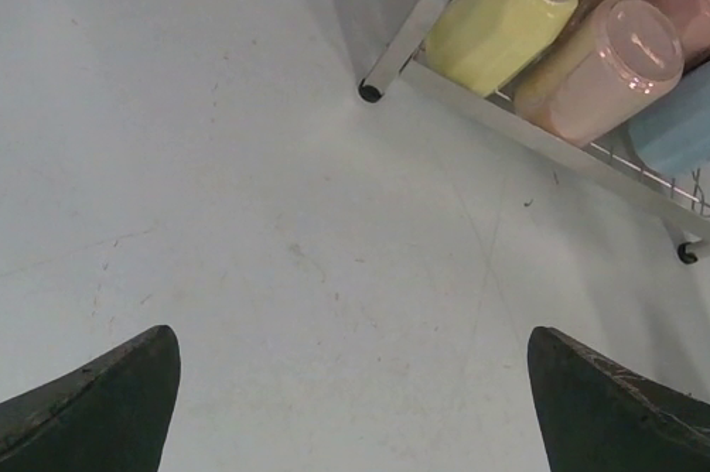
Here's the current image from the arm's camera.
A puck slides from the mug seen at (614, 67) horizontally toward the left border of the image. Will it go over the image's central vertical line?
yes
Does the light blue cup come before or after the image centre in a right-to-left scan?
before
